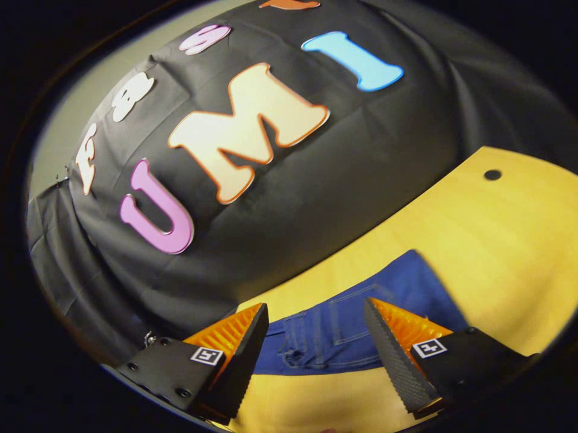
viewer distance to the point at <463, 231>	11.1 inches
the point at <281, 272> or the jeans at <349, 330> nearer camera	the jeans at <349, 330>
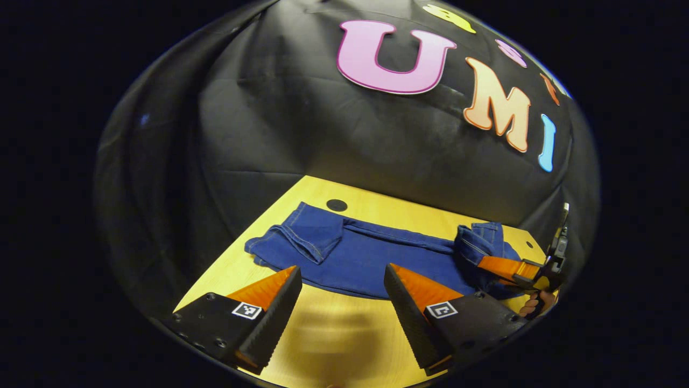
viewer distance to the jeans at <366, 258>	12.1 inches
the point at <281, 276> or the point at <382, 139> nearer camera	the point at <281, 276>
